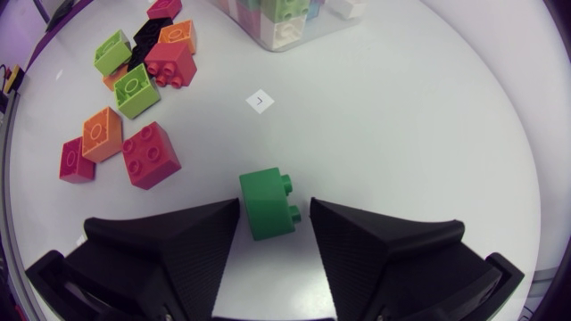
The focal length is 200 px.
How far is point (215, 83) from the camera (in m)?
0.148
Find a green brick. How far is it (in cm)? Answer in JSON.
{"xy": [266, 207], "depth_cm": 8.9}
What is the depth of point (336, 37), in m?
0.177
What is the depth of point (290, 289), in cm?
10.2
